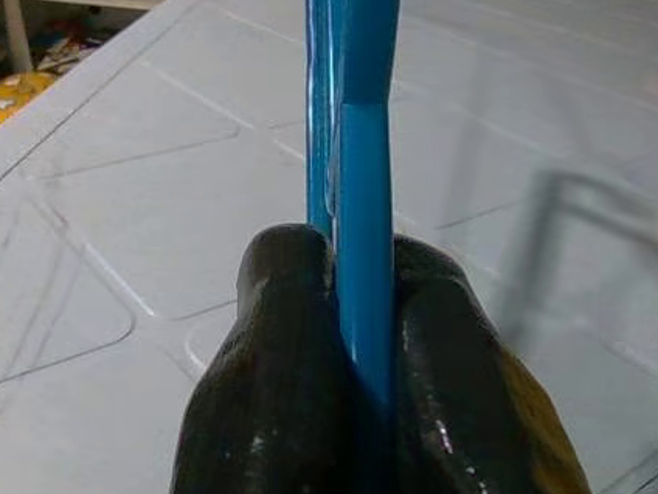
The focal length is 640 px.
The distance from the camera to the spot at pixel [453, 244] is 9.7 inches.
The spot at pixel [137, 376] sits 7.0 inches from the camera.
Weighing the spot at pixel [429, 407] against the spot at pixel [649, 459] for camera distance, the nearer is the spot at pixel [429, 407].
